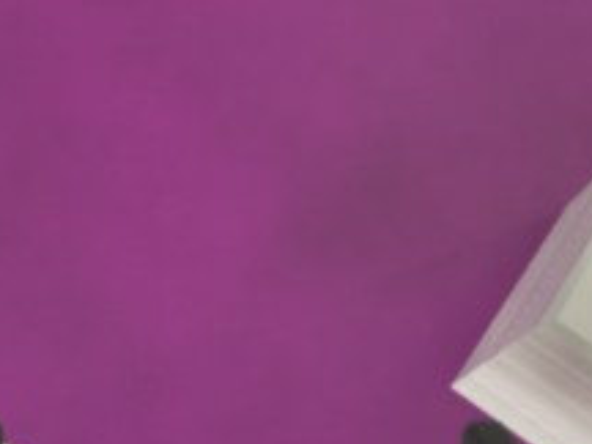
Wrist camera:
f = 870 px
how far away is point (450,431) from the camera in this shot
Answer in centimeters. Just the number.
Answer: 17.9
How far off is point (278,335) from whoever took this picture in centimeters? Just the number.
Answer: 18.2
the depth at point (530,176) in centimeters? Just the number.
Answer: 20.0
What's the depth of point (489,409) in this frame in centimeters? Just the number.
Answer: 17.7
In this picture, how far from the camera is point (215,393) in centimeters? Just the number.
Answer: 17.7
Point (450,431) is how far from point (489,409) in centimeters? Just the number.
Answer: 0.9
Next, the distance between point (215,393) and point (530,176). Answer in centimeters. Just the number.
Answer: 8.5
